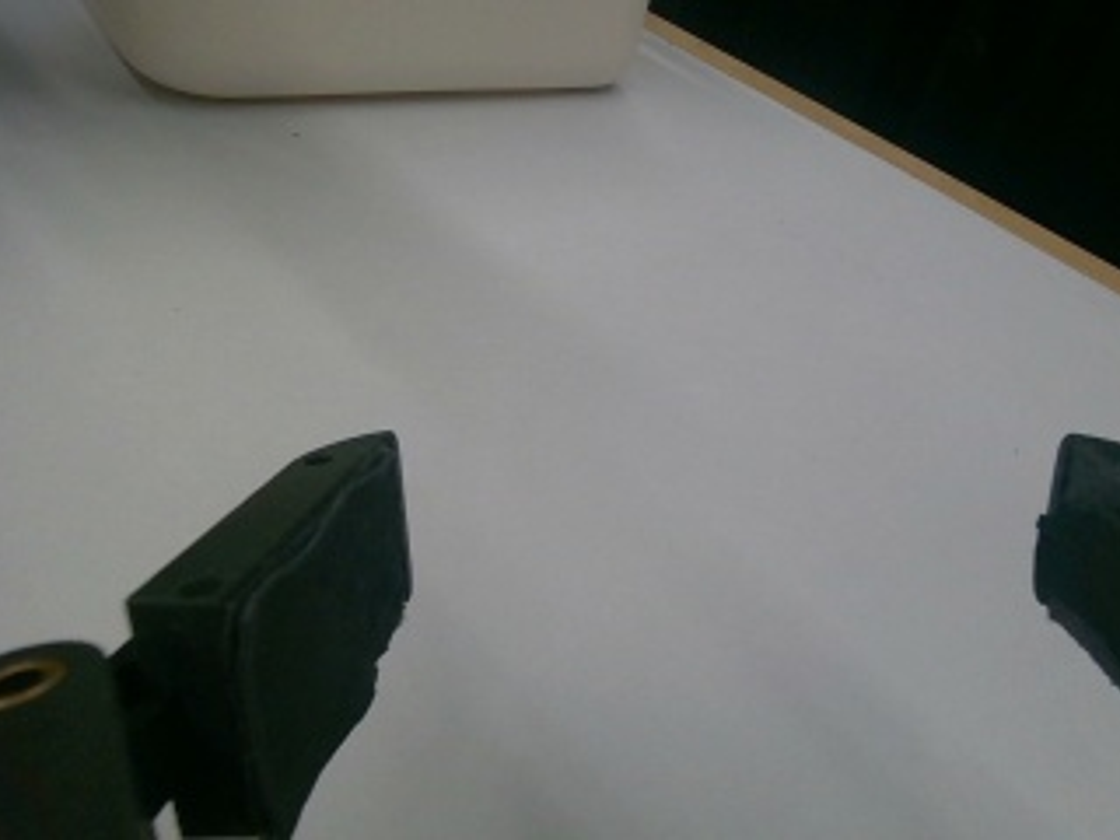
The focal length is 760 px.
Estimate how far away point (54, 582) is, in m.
0.146
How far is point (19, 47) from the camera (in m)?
0.292
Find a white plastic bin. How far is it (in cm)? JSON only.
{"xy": [218, 47], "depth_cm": 28.2}
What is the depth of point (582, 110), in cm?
38.6
